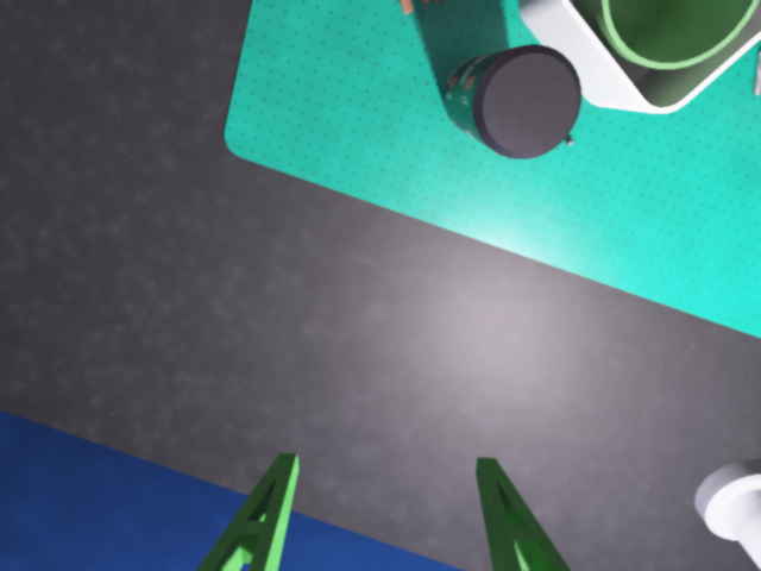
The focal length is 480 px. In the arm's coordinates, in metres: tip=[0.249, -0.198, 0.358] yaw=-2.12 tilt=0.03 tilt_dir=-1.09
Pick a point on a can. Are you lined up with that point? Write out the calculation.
Can: pixel (515, 100)
Spot straight below the gripper: (384, 211)
Offset right in the picture ≈ 0.061 m
Offset up in the picture ≈ 0.089 m
Picture right, in the arm's axes = (cos(yaw), sin(yaw)) = (cos(-2.12), sin(-2.12)) = (-0.522, -0.853)
Picture up, in the arm's axes = (-sin(yaw), cos(yaw)) = (0.853, -0.522)
Move = offset right × picture right + offset up × picture up = 0.061 × (-0.522, -0.853) + 0.089 × (0.853, -0.522) = (0.044, -0.098) m
Goal = tip + move = (0.249, -0.198) + (0.044, -0.098) = (0.293, -0.296) m
Distance to move = √(0.044² + (-0.098)²) = 0.107 m
Lined up (within 0.02 m)? 0.107 ≥ 0.02, so no
